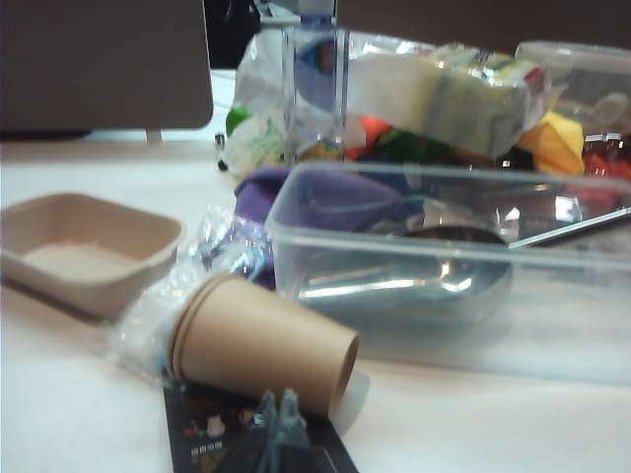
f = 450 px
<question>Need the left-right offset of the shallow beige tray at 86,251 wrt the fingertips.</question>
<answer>Estimate: 22.6 cm left.</answer>
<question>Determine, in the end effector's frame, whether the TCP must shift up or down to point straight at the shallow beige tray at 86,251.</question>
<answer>Shift down.</answer>
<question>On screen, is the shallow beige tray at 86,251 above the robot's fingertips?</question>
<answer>Yes.</answer>
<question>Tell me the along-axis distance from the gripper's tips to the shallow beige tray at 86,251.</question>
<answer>Roughly 31.1 cm ahead of the tips.</answer>
